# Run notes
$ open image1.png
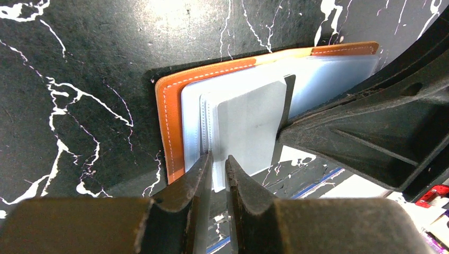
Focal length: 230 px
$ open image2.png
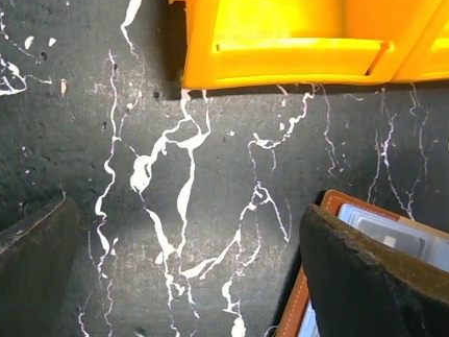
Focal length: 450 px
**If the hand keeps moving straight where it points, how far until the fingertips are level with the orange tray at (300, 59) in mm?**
104

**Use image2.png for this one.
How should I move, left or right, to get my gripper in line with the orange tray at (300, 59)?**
right

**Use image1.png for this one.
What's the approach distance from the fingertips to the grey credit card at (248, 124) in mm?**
15

